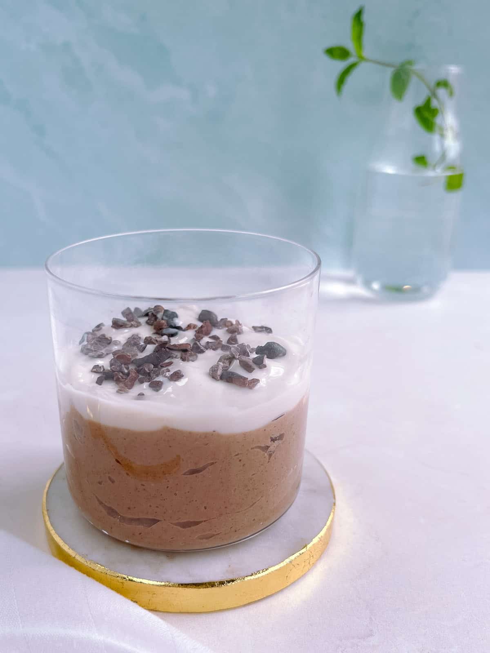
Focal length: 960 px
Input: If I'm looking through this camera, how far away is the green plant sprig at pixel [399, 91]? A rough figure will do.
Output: approx. 558 millimeters
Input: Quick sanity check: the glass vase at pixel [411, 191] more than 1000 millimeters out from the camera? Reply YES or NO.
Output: NO
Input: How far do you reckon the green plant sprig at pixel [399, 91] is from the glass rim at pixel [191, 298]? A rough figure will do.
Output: approx. 303 millimeters
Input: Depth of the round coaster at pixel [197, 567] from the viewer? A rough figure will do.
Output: approx. 313 millimeters
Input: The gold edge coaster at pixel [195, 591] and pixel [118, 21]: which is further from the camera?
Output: pixel [118, 21]
